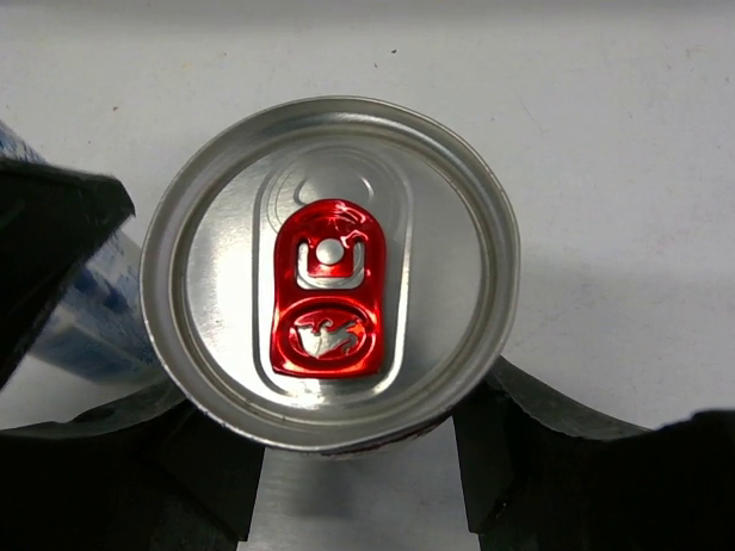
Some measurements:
Prompt: Can you tell how far the point at x=396, y=303 is from the camera, in millimeters? A rough figure will do.
Response: about 81 millimetres

Prompt: What's nearer the camera in this picture, the point at x=705, y=111 or the point at x=358, y=445?
Response: the point at x=358, y=445

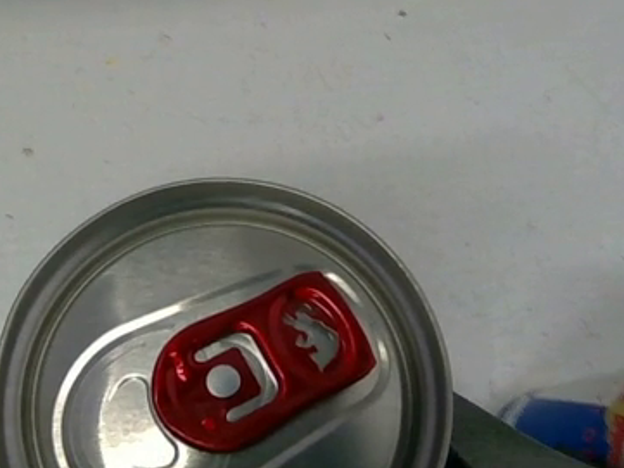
Prompt: Can you tell how far the point at x=273, y=73 is from the camera, in millimeters? A rough figure will do.
Response: about 245 millimetres

Prompt: What's nearer the camera in this picture, the point at x=210, y=164 or the point at x=45, y=347?
Response: the point at x=45, y=347

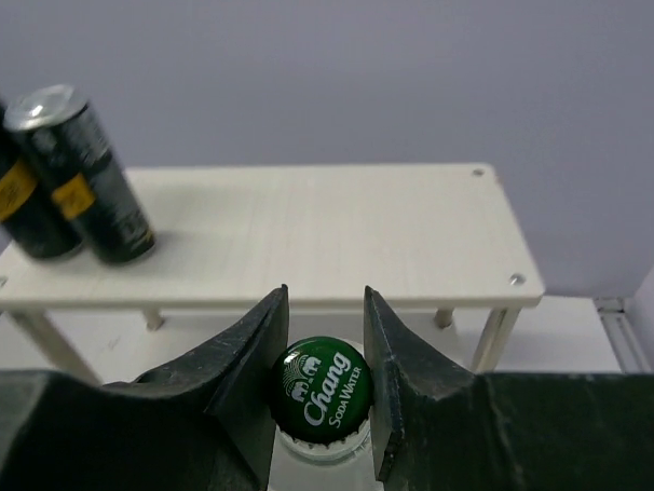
Prompt: Can you tell how far the point at x=454, y=105 is from the camera, in millimeters? A rough figure will do.
Response: about 561 millimetres

Prompt: What's nearer the camera in this picture, the point at x=377, y=226 or the point at x=630, y=346?
Response: the point at x=377, y=226

